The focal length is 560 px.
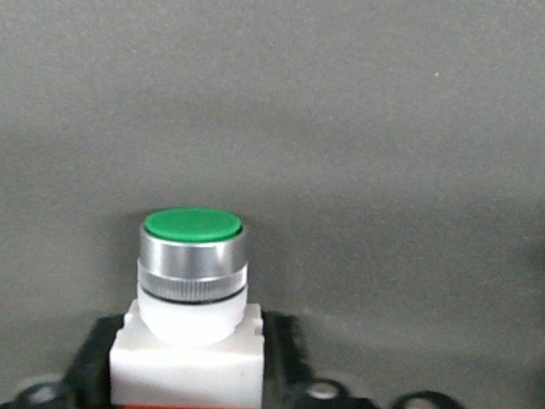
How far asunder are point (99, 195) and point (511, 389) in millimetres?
133

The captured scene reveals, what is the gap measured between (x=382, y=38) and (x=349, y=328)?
82mm

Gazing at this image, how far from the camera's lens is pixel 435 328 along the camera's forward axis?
168 millimetres

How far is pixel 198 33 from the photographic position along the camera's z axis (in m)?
0.142

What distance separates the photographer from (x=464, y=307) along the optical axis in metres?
0.167

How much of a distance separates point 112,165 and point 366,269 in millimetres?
76

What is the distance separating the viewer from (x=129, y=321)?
0.473 feet

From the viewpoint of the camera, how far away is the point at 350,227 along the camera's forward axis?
0.158m

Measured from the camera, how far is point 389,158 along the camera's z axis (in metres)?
0.154

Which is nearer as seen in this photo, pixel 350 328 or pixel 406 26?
pixel 406 26

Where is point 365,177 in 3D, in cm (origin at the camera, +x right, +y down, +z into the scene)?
(2.5, -0.8, 15.5)

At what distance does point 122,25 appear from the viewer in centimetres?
14.0

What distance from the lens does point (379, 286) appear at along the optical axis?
0.536ft

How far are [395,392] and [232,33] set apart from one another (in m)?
0.114

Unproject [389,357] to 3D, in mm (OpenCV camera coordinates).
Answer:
(34, 44, 169)

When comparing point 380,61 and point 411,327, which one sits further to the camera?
point 411,327
